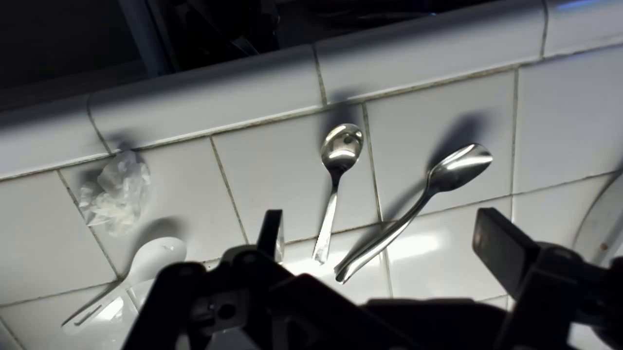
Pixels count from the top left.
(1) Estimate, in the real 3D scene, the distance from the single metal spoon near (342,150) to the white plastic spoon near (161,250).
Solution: 0.162 m
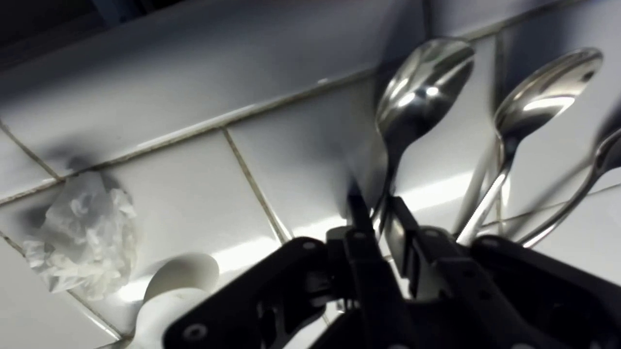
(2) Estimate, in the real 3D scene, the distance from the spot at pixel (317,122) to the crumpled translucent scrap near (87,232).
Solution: 0.097 m
